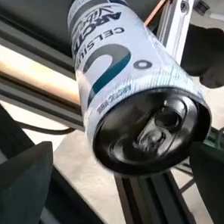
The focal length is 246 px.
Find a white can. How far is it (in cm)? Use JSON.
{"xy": [130, 98], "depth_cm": 9.6}
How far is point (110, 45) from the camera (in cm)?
12.2
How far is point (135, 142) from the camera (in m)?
0.112
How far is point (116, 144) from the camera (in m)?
0.110
